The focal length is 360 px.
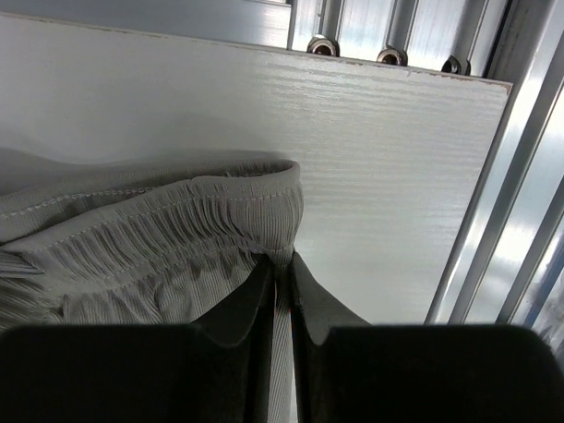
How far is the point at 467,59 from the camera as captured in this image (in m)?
0.15

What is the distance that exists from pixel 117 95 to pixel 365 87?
0.292ft

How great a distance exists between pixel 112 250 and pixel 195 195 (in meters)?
0.04

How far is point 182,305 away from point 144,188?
0.05m

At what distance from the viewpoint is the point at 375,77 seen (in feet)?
0.44

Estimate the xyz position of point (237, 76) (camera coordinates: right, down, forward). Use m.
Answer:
(-0.016, -0.048, 0.127)

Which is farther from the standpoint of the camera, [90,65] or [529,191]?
[529,191]

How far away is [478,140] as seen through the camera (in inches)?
5.96

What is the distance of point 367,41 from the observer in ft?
0.47

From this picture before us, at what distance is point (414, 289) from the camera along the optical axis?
0.595 feet

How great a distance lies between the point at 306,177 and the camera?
14.7 centimetres

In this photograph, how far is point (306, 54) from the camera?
0.13m

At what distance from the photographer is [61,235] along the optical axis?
0.438 ft

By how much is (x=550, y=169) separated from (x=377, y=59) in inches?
3.74

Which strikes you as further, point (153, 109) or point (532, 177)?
point (532, 177)

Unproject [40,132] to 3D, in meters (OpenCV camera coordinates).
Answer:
(-0.084, -0.027, 0.125)

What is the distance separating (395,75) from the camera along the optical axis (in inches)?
5.32

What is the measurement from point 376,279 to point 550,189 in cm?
9.1

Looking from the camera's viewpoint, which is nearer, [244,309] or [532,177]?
[244,309]

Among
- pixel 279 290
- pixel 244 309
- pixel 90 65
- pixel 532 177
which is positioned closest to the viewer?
pixel 244 309

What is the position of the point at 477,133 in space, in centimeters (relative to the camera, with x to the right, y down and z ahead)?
(8.2, -3.3, 15.0)

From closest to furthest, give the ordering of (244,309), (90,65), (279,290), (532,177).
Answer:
(244,309), (90,65), (279,290), (532,177)
